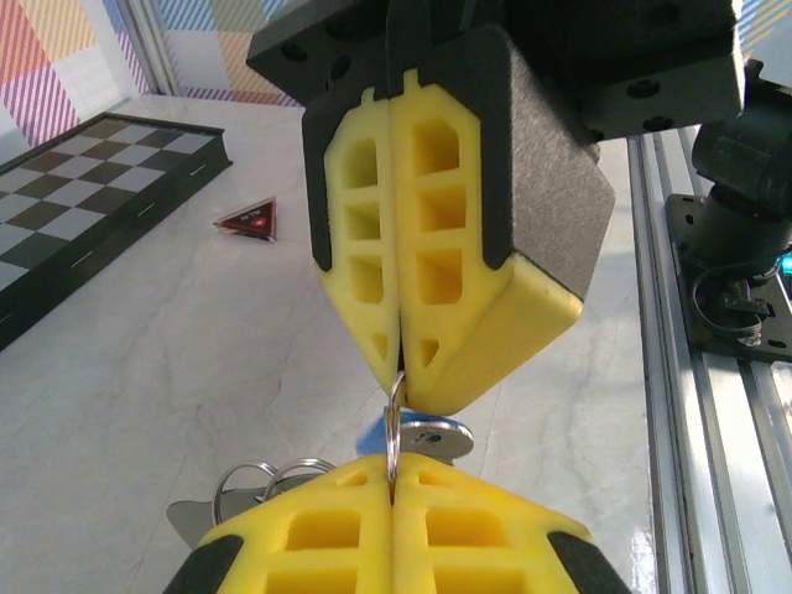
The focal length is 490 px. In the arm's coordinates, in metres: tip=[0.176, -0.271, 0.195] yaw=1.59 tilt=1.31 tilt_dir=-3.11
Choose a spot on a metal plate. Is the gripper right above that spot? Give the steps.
Metal plate: pixel (436, 434)
Spot straight below the gripper: (393, 482)
Gap right in the image ~ 0.009 m
Gap up in the image ~ 0.017 m
Image right, in the arm's axes = (cos(yaw), sin(yaw)) = (cos(1.59), sin(1.59)) = (-0.019, 1.000)
Image up, in the arm's axes = (-sin(yaw), cos(yaw)) = (-1.000, -0.019)
Move = gap right * image right + gap up * image up = 0.009 * (-0.019, 1.000) + 0.017 * (-1.000, -0.019) = (-0.017, 0.009) m
Goal = tip + move = (0.176, -0.271) + (-0.017, 0.009) = (0.159, -0.262) m
Length of the move = sqrt((-0.017)**2 + 0.009**2) = 0.019 m
Lined up (within 0.02 m)? 0.019 < 0.02, so yes
